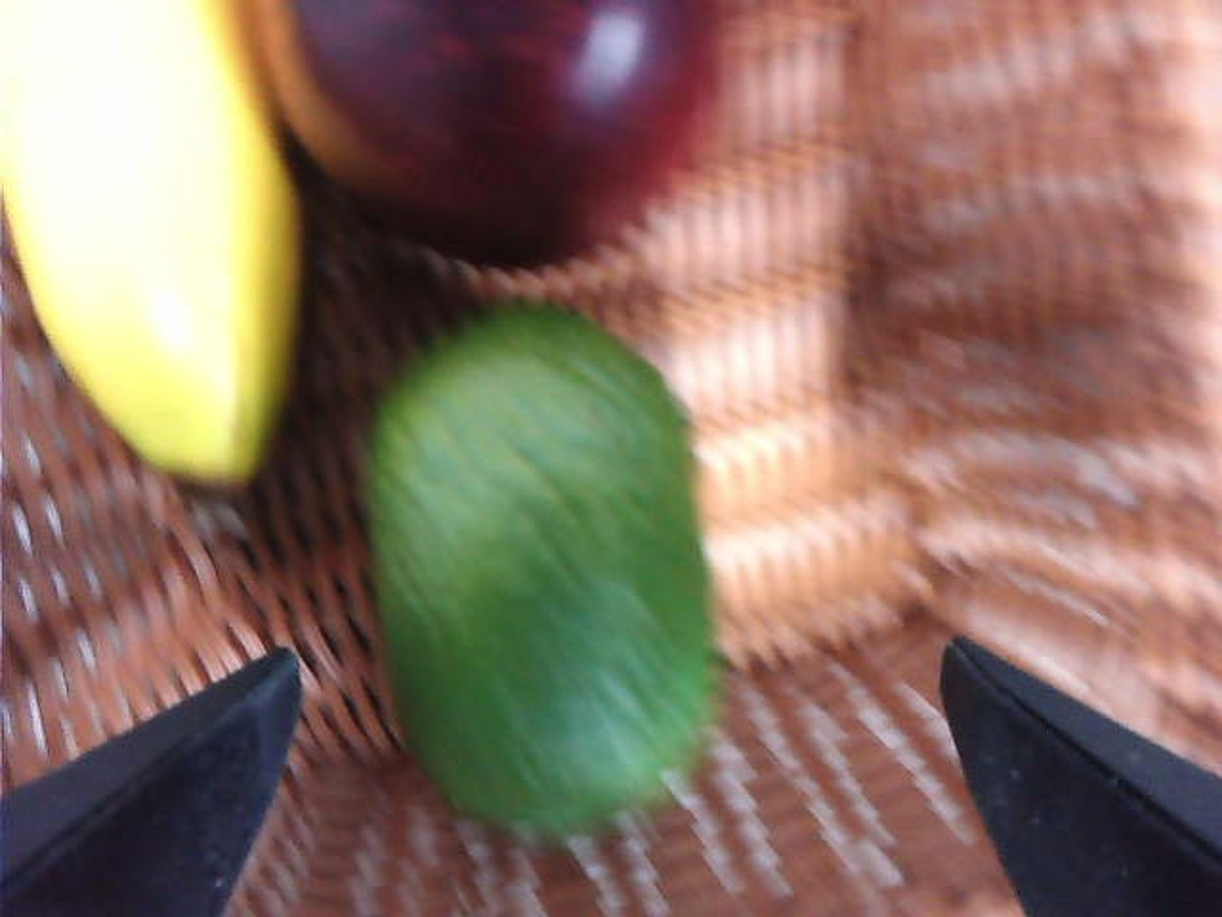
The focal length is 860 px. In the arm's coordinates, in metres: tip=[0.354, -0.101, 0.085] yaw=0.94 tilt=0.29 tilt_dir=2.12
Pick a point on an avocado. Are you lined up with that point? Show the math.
Avocado: at (539, 575)
Spot straight below the gripper: (632, 668)
Gap right in the picture ≈ -0.013 m
Gap up in the picture ≈ 0.015 m
Picture right, in the arm's axes = (cos(yaw), sin(yaw)) = (cos(0.94), sin(0.94)) = (0.590, 0.808)
Picture up, in the arm's axes = (-sin(yaw), cos(yaw)) = (-0.808, 0.590)
Move = gap right × picture right + gap up × picture up = -0.013 × (0.590, 0.808) + 0.015 × (-0.808, 0.590) = (-0.020, -0.002) m
Target = tip + move = (0.354, -0.101) + (-0.020, -0.002) = (0.334, -0.103) m
Distance to move = √((-0.020)² + (-0.002)²) = 0.02010 m
Lined up (within 0.02 m)? 0.02010 ≥ 0.02, so no
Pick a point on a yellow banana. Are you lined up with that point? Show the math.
Yellow banana: at (155, 251)
Spot straight below the gripper: (632, 668)
Gap right in the picture ≈ -0.064 m
Gap up in the picture ≈ 0.059 m
Picture right, in the arm's axes = (cos(yaw), sin(yaw)) = (cos(0.94), sin(0.94)) = (0.590, 0.808)
Picture up, in the arm's axes = (-sin(yaw), cos(yaw)) = (-0.808, 0.590)
Move = gap right × picture right + gap up × picture up = -0.064 × (0.590, 0.808) + 0.059 × (-0.808, 0.590) = (-0.085, -0.017) m
Target = tip + move = (0.354, -0.101) + (-0.085, -0.017) = (0.269, -0.118) m
Distance to move = √((-0.085)² + (-0.017)²) = 0.087 m
Lined up (within 0.02 m)? 0.087 ≥ 0.02, so no
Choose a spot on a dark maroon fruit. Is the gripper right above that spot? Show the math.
Dark maroon fruit: at (499, 98)
Spot straight below the gripper: (632, 668)
Gap right in the picture ≈ -0.017 m
Gap up in the picture ≈ 0.076 m
Picture right, in the arm's axes = (cos(yaw), sin(yaw)) = (cos(0.94), sin(0.94)) = (0.590, 0.808)
Picture up, in the arm's axes = (-sin(yaw), cos(yaw)) = (-0.808, 0.590)
Move = gap right × picture right + gap up × picture up = -0.017 × (0.590, 0.808) + 0.076 × (-0.808, 0.590) = (-0.071, 0.031) m
Target = tip + move = (0.354, -0.101) + (-0.071, 0.031) = (0.283, -0.070) m
Distance to move = √((-0.071)² + 0.031²) = 0.077 m
Lined up (within 0.02 m)? 0.077 ≥ 0.02, so no
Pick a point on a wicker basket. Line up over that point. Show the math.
Wicker basket: at (860, 383)
Spot straight below the gripper: (632, 668)
Gap right in the picture ≈ 0.056 m
Gap up in the picture ≈ 0.041 m
Picture right, in the arm's axes = (cos(yaw), sin(yaw)) = (cos(0.94), sin(0.94)) = (0.590, 0.808)
Picture up, in the arm's axes = (-sin(yaw), cos(yaw)) = (-0.808, 0.590)
Move = gap right × picture right + gap up × picture up = 0.056 × (0.590, 0.808) + 0.041 × (-0.808, 0.590) = (0.000, 0.069) m
Target = tip + move = (0.354, -0.101) + (0.000, 0.069) = (0.354, -0.032) m
Distance to move = √(0.000² + 0.069²) = 0.069 m
Already lined up (within 0.02 m)? 0.069 ≥ 0.02, so no
